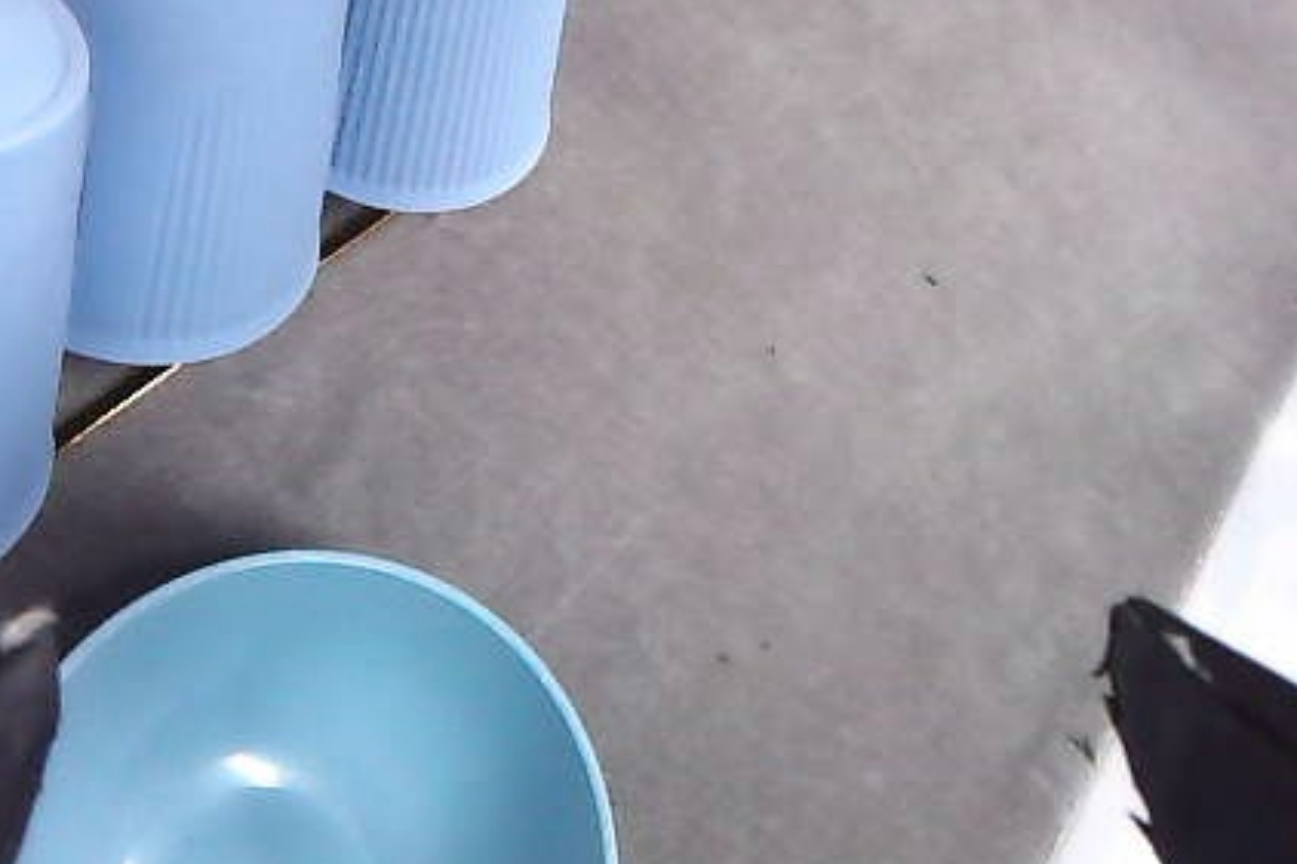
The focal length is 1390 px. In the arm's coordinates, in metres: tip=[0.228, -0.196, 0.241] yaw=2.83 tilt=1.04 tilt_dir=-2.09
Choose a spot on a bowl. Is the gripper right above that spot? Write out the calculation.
Bowl: pixel (305, 810)
Spot straight below the gripper: below the picture
Offset right in the picture ≈ 0.002 m
Offset up in the picture ≈ 0.050 m
Picture right, in the arm's axes = (cos(yaw), sin(yaw)) = (cos(2.83), sin(2.83)) = (-0.952, 0.307)
Picture up, in the arm's axes = (-sin(yaw), cos(yaw)) = (-0.307, -0.952)
Move = offset right × picture right + offset up × picture up = 0.002 × (-0.952, 0.307) + 0.050 × (-0.307, -0.952) = (-0.017, -0.047) m
Goal = tip + move = (0.228, -0.196) + (-0.017, -0.047) = (0.211, -0.243) m
Distance to move = √((-0.017)² + (-0.047)²) = 0.050 m
Lined up (within 0.02 m)? 0.050 ≥ 0.02, so no
